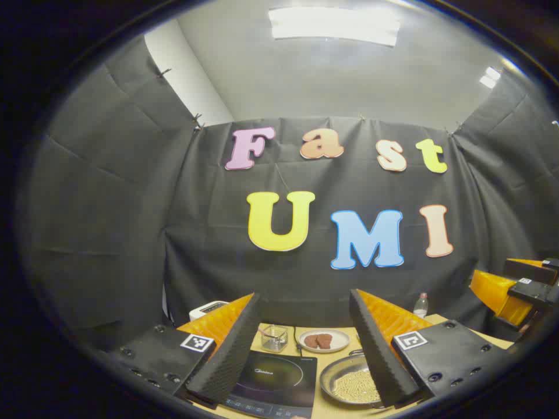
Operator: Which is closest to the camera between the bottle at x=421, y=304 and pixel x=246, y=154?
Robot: bottle at x=421, y=304
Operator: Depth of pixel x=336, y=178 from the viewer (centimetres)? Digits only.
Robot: 96.8
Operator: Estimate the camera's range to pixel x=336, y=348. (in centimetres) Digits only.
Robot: 49.0
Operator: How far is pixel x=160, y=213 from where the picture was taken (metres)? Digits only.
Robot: 0.959
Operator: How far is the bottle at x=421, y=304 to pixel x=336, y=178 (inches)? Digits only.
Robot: 33.2
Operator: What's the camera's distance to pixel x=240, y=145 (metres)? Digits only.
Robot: 1.170
